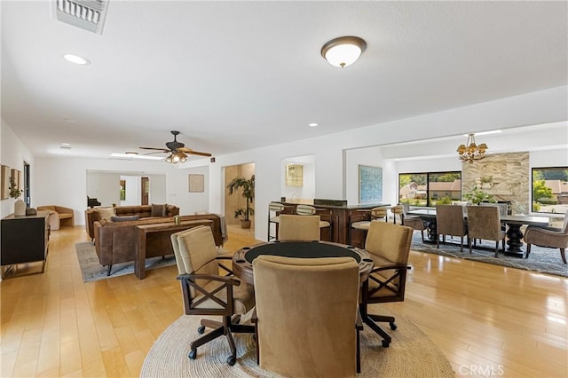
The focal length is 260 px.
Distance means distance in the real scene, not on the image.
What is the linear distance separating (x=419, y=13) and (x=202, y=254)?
238 centimetres

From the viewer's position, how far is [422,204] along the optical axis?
912cm

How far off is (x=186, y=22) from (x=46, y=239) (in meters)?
4.89

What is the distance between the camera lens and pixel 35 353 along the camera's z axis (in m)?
2.09

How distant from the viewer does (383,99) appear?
10.3 feet

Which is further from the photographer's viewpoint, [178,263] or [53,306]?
[53,306]

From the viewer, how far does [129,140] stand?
228 inches

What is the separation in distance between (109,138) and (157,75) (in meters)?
4.09

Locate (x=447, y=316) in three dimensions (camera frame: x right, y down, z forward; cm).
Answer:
(173, 134, 272)

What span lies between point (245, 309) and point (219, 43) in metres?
2.03

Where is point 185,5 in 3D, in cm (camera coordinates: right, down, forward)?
(-57, -106, 149)

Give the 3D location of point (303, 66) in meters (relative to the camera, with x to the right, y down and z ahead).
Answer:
(0.17, -1.07, 2.25)

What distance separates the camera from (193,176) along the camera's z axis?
11.5 metres

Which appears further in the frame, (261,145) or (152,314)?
(261,145)

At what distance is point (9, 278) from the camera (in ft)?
12.3

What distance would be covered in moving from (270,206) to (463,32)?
429 cm

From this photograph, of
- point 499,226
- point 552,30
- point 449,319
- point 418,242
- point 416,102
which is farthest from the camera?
point 418,242

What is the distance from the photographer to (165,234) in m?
4.50

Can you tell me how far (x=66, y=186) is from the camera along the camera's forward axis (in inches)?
355

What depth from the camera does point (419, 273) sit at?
4.02 meters

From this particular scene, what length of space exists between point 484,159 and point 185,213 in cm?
1105

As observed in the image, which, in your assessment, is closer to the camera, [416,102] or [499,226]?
[416,102]

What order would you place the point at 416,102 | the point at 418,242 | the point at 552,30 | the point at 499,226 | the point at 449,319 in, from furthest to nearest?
the point at 418,242, the point at 499,226, the point at 416,102, the point at 449,319, the point at 552,30
